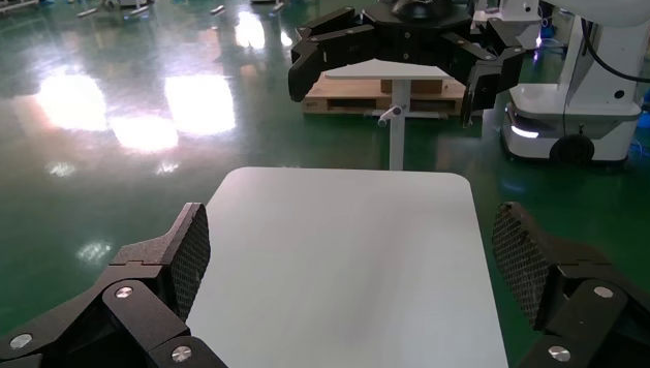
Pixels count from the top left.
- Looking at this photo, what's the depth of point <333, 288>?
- 72.5 centimetres
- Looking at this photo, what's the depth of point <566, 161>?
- 255.1 centimetres
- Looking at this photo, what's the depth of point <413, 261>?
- 78.8 centimetres
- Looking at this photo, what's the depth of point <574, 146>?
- 249.9 centimetres
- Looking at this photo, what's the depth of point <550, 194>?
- 228.1 centimetres
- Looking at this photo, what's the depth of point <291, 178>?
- 96.8 centimetres
